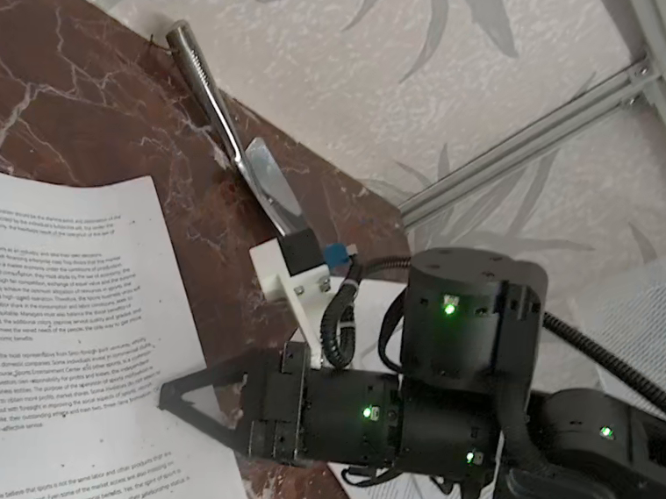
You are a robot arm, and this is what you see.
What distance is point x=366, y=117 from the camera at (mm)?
Roughly 880 mm.
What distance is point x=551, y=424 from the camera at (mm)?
Roughly 337 mm.
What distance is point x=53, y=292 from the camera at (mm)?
Roughly 390 mm.
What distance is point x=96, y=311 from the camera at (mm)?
Roughly 415 mm.
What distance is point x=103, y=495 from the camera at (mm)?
Roughly 354 mm.
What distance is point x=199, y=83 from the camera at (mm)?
Roughly 640 mm.
